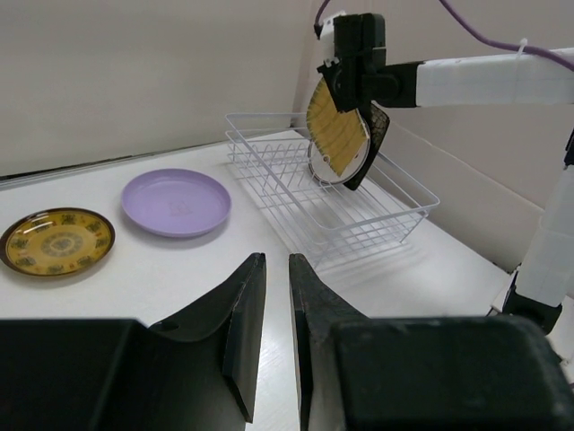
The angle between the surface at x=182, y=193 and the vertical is 89°.
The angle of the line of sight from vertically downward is 53°.
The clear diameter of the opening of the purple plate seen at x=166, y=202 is 18 cm.
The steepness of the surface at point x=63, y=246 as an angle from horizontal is 1°.
